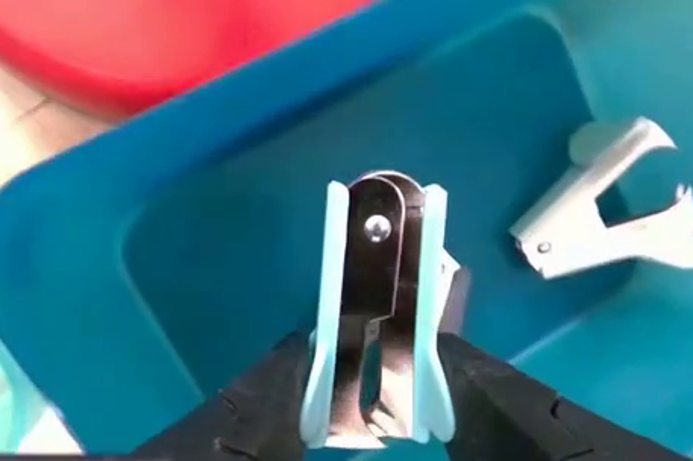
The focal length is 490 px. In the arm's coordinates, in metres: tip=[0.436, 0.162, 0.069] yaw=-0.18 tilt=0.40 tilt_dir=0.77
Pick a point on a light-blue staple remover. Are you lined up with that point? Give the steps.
Light-blue staple remover: at (378, 310)
Where the gripper would land: (370, 363)
Gap right in the picture: about -0.003 m
Gap up in the picture: about 0.014 m
Picture right, in the arm's axes = (cos(yaw), sin(yaw)) = (cos(-0.18), sin(-0.18)) = (0.984, -0.179)
Picture up, in the arm's axes = (-sin(yaw), cos(yaw)) = (0.179, 0.984)
Move = gap right * picture right + gap up * picture up = -0.003 * (0.984, -0.179) + 0.014 * (0.179, 0.984) = (0.000, 0.014) m
Target = tip + move = (0.436, 0.162) + (0.000, 0.014) = (0.436, 0.176) m
Length of the move = sqrt(0.000^2 + 0.014^2) = 0.014 m
Lined up (within 0.02 m)? 0.014 < 0.02, so yes
